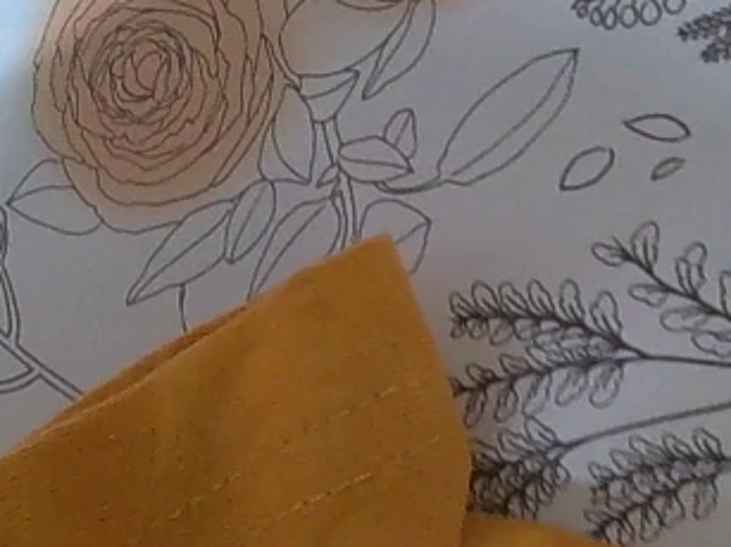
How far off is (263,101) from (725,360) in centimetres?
6.4

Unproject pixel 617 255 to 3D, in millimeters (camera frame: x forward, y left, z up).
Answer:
(104, -28, 2)

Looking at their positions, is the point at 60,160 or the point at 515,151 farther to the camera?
the point at 60,160

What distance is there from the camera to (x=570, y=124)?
0.107m

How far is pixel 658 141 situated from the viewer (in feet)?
0.340

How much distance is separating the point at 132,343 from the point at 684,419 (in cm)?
7.0

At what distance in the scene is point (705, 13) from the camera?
0.103 metres

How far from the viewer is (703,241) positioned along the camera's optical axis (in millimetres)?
101

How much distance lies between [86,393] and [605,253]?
70 mm

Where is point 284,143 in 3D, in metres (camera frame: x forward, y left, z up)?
(0.119, 0.010, 0.016)

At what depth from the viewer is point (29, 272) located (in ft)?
0.427

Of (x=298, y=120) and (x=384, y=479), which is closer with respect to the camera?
(x=384, y=479)

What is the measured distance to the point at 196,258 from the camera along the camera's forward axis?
121mm

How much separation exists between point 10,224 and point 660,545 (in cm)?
9.6

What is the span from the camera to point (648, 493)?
0.326 feet

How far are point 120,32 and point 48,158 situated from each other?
20mm

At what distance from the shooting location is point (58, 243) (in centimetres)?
12.9

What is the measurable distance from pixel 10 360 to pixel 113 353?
0.056 feet

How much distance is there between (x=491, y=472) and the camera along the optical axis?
0.105 metres

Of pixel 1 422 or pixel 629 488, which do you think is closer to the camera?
pixel 629 488

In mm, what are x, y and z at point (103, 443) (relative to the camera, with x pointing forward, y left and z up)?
(90, 26, -17)
